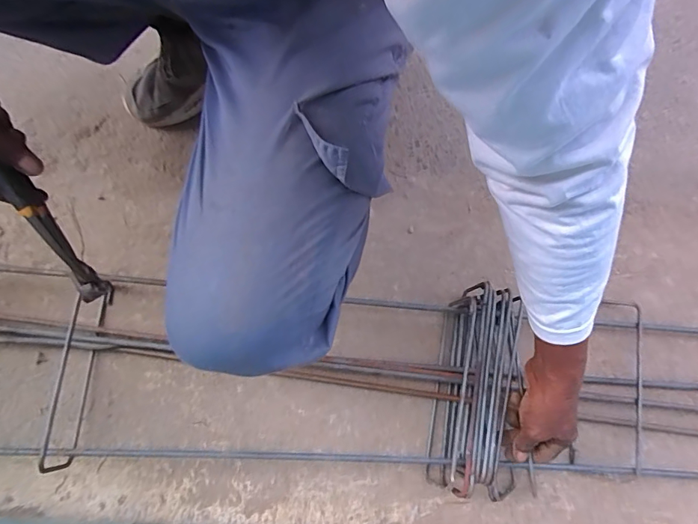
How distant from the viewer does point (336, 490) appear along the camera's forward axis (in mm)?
587

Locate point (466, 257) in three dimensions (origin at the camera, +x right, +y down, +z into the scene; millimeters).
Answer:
(187, -6, 689)

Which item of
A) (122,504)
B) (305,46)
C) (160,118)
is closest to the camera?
(305,46)

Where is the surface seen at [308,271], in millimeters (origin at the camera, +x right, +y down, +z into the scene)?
(-33, 8, 354)

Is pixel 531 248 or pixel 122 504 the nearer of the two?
pixel 531 248

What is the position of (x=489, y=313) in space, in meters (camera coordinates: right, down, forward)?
(0.191, 0.070, 0.589)

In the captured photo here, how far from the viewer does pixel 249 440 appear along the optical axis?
60.0 cm

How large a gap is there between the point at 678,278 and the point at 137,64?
951mm

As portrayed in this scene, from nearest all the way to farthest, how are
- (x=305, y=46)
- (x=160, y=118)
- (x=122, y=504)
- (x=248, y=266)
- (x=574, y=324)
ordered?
(x=248, y=266), (x=305, y=46), (x=574, y=324), (x=122, y=504), (x=160, y=118)

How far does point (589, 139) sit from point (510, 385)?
374mm

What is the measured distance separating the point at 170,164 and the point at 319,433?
475 mm

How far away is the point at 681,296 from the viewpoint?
0.68 m

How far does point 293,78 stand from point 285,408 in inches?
17.24

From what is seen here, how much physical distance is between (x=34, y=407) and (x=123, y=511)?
187 millimetres

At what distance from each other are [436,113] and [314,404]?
50.9 cm

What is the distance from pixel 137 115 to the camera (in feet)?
2.21

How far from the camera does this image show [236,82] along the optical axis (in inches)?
15.08

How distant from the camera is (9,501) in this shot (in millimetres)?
554

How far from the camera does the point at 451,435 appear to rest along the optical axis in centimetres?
60.0

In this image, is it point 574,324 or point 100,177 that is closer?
point 574,324

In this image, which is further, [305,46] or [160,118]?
[160,118]

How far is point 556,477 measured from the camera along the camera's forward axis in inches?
23.74

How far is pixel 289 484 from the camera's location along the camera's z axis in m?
0.59
